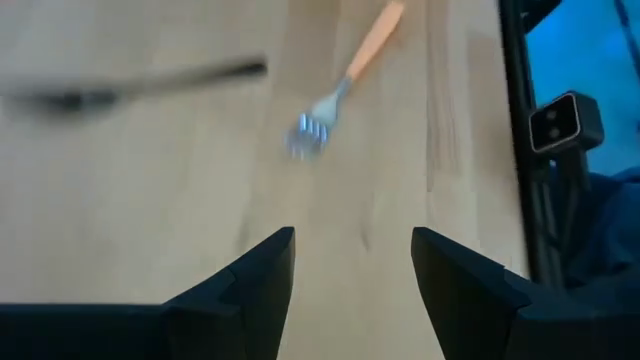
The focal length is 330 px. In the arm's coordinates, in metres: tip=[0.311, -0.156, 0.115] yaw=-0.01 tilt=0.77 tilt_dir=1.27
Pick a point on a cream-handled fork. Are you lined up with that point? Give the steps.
Cream-handled fork: pixel (307, 136)
Spot straight below the gripper: (290, 276)
Gap right in the image ≈ 0.009 m
Gap up in the image ≈ 0.108 m
Image right, in the arm's axes = (cos(yaw), sin(yaw)) = (cos(-0.01), sin(-0.01)) = (1.000, -0.010)
Image up, in the arm's axes = (-sin(yaw), cos(yaw)) = (0.010, 1.000)
Move = gap right · image right + gap up · image up = 0.009 · (1.000, -0.010) + 0.108 · (0.010, 1.000) = (0.010, 0.108) m
Goal = tip + move = (0.311, -0.156) + (0.010, 0.108) = (0.321, -0.048) m
Distance to move = √(0.010² + 0.108²) = 0.108 m
Lined up (within 0.02 m)? 0.108 ≥ 0.02, so no
